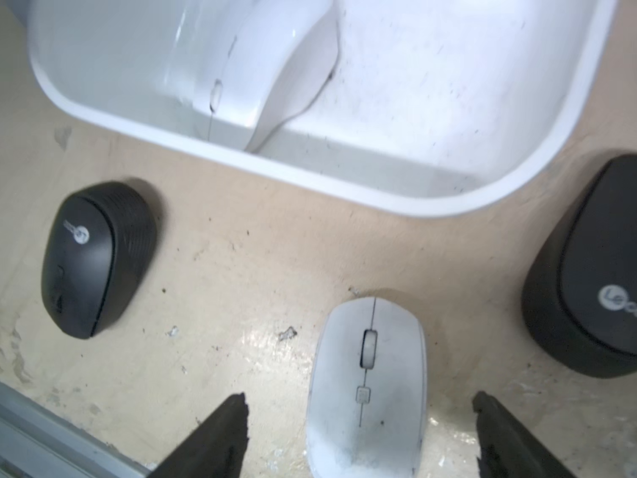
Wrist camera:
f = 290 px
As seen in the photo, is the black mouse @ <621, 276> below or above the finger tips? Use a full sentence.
The black mouse @ <621, 276> appears above the finger tips in the photo.
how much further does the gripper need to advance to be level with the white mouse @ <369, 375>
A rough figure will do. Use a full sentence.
Measured along the approach axis, the fingertips are short of the white mouse @ <369, 375> by 36 millimetres.
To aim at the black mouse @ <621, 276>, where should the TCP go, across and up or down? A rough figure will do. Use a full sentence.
The gripper is lined up with the black mouse @ <621, 276> once it moves 108 millimetres right and 26 millimetres up.
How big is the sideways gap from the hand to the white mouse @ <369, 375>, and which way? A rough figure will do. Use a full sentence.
The side offset from the fingertips to the white mouse @ <369, 375> works out to 3 millimetres right.
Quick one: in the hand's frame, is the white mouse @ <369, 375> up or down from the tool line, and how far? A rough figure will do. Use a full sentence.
The TCP, moving up or down in the gripper's frame to center on the white mouse @ <369, 375>, needs to go 24 millimetres down.
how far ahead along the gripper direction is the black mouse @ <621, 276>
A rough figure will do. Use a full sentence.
The black mouse @ <621, 276> lies ahead of the gripper tips, along the gripper axis, by 40 millimetres.
